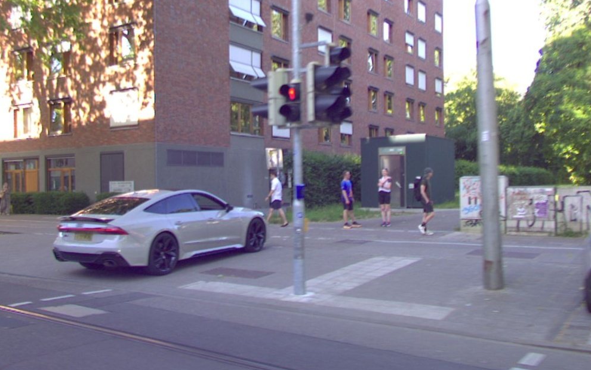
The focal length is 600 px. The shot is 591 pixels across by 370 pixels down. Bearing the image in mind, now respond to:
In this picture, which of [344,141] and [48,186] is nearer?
[48,186]

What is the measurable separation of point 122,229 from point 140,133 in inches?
757

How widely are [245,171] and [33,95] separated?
1250 centimetres

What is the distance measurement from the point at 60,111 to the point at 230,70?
9.64 meters

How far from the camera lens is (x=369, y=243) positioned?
14.7m

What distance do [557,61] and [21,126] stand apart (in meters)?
32.9

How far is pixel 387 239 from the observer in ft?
51.5

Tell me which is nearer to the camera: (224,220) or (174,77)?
(224,220)

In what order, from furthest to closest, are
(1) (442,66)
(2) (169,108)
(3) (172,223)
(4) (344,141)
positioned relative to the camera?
(1) (442,66), (4) (344,141), (2) (169,108), (3) (172,223)

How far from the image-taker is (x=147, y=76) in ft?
90.9

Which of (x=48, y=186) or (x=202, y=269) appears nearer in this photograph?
(x=202, y=269)

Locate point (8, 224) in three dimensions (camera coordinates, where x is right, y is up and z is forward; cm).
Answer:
(-1285, -171, 2592)

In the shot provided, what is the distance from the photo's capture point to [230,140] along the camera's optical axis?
107 ft

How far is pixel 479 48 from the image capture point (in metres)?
8.53

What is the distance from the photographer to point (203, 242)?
11108 millimetres

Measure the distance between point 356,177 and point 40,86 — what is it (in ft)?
59.4

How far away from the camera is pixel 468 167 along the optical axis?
4323 centimetres

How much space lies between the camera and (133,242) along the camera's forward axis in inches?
378

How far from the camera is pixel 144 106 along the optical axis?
2780cm

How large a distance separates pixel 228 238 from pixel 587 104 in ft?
97.6

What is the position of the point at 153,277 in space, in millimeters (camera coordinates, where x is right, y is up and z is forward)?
(-2436, -1518, 10017)

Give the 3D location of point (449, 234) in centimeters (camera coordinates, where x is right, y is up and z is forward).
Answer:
(413, -130, 1641)

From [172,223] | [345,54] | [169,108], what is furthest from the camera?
[169,108]
